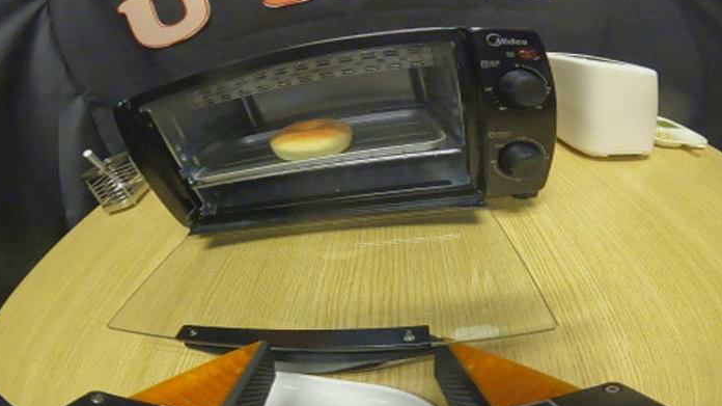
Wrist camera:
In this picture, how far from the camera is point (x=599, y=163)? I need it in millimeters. 332 millimeters
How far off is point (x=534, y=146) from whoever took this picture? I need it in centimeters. 23.8 centimeters
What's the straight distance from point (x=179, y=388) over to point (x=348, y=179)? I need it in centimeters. 24.4 centimeters
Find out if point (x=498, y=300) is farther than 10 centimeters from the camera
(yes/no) yes
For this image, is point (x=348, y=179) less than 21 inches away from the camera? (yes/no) yes
